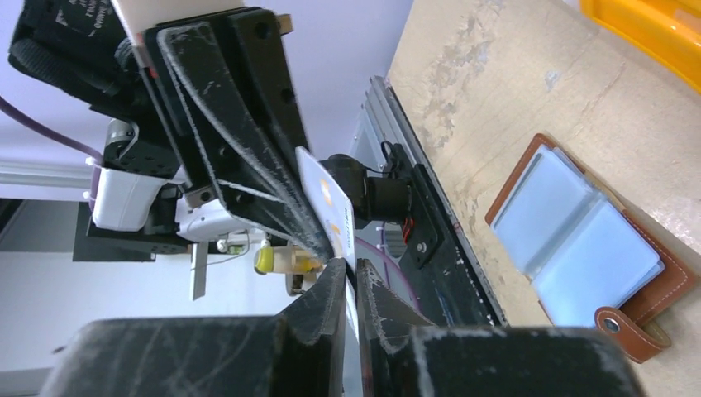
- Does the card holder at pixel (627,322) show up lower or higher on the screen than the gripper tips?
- lower
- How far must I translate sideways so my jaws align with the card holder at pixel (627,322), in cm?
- 16 centimetres right
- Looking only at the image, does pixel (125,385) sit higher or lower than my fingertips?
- lower
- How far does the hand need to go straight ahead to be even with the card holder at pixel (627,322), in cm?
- ~1 centimetre
